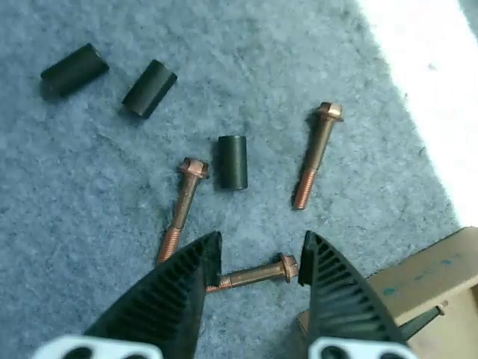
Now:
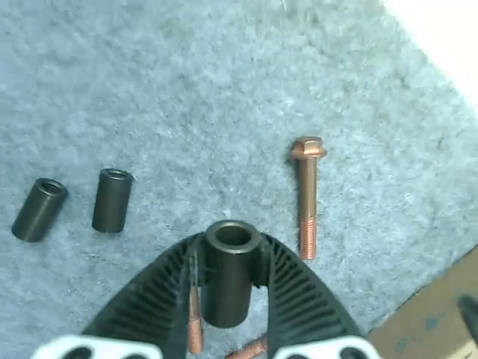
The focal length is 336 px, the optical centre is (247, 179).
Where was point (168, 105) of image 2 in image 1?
[229, 36]
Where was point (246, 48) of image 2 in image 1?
[305, 23]
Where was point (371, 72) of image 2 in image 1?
[385, 79]
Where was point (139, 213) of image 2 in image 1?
[165, 113]
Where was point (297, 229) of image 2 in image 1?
[297, 180]
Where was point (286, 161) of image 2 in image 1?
[306, 120]
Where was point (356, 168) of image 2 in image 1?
[357, 147]
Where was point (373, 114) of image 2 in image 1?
[379, 109]
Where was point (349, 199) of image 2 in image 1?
[345, 170]
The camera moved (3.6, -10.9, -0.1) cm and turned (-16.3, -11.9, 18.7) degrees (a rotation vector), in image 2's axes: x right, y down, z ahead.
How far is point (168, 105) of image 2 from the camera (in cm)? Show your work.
Same point in image 1: (229, 36)
Lens distortion: small
Without the rotation = (229, 36) rotated by (16.3, 11.9, -18.7) degrees = (231, -89)
Disparity in y = -89 - 105 = -194 px
Pixels from centre = -89 - 179 = -268 px
Depth = (focal length * move down - pixels from centre * move ahead) / disparity = (336 * (-10.9) - (-268) * (-0.1)) / (-194) = (-3662.4 - 26.8) / (-194) = -3689.2 / (-194) = 19.0 cm
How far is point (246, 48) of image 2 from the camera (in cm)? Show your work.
Same point in image 1: (305, 23)
Lens distortion: small
Without the rotation = (305, 23) rotated by (16.3, 11.9, -18.7) degrees = (313, -154)
Disparity in y = -154 - 48 = -202 px
Pixels from centre = -154 - 179 = -333 px
Depth = (focal length * move down - pixels from centre * move ahead) / disparity = (336 * (-10.9) - (-333) * (-0.1)) / (-202) = (-3662.4 - 33.3) / (-202) = -3695.7 / (-202) = 18.3 cm
